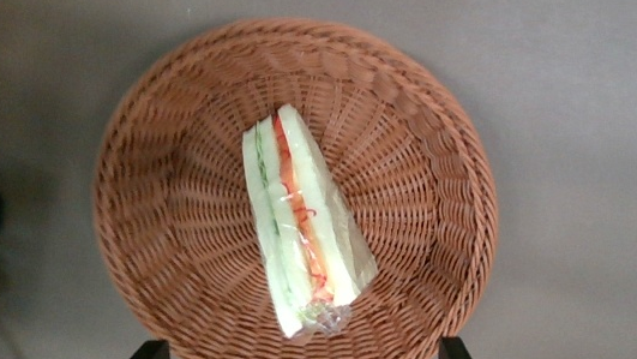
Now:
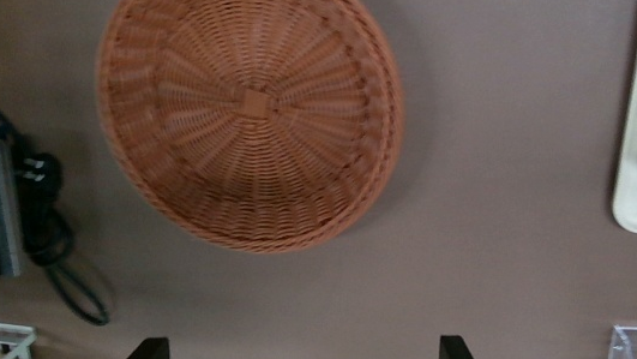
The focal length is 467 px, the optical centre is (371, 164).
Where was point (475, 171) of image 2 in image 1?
[526, 343]
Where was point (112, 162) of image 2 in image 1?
[81, 219]
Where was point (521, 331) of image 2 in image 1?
out of view
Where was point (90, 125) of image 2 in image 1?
[67, 167]
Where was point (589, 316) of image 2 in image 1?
out of view
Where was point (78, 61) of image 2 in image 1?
[78, 88]
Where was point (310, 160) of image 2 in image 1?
hidden
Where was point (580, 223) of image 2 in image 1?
out of view
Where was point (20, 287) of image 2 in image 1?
out of view
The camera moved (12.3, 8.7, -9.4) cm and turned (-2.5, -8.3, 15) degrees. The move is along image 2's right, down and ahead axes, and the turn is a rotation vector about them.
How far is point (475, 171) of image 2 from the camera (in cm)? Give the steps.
Same point in image 1: (526, 343)
Lens distortion: small
Without the rotation = (526, 343) rotated by (2.5, 8.3, -15) degrees = (644, 274)
Disparity in x = 644 − 475 = 169 px
Pixels from centre = 644 − 371 = 273 px
Depth = (focal length × move right − pixels from centre × move ahead) / disparity = (467 × 12.3 − 273 × (-9.4)) / 169 = (5744.1 − (-2566.2)) / 169 = 8310.3 / 169 = 49.2 cm
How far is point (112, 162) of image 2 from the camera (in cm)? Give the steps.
Same point in image 1: (81, 219)
Lens distortion: small
Without the rotation = (81, 219) rotated by (2.5, 8.3, -15) degrees = (188, 255)
Disparity in y = 255 − 162 = 93 px
Pixels from centre = 255 − 164 = 91 px
Depth = (focal length × move down − pixels from centre × move ahead) / disparity = (467 × 8.7 − 91 × (-9.4)) / 93 = (4062.9 − (-855.4)) / 93 = 4918.3 / 93 = 52.9 cm
